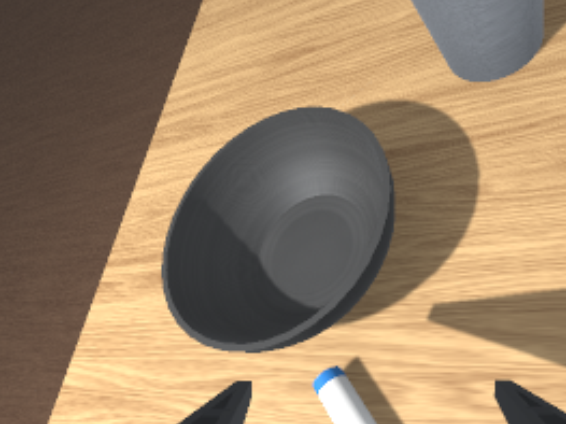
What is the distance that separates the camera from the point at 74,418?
0.289 metres

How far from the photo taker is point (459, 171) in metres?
0.217

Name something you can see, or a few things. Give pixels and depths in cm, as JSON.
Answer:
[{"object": "bowl", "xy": [280, 231], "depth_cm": 26.0}]

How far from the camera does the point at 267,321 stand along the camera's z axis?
22.6 cm

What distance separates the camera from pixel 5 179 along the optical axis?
7.333 feet

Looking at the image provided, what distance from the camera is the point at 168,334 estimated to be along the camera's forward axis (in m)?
0.277

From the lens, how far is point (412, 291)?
20.2 centimetres

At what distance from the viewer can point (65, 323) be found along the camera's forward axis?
1.491 meters

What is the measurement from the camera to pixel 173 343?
10.72 inches
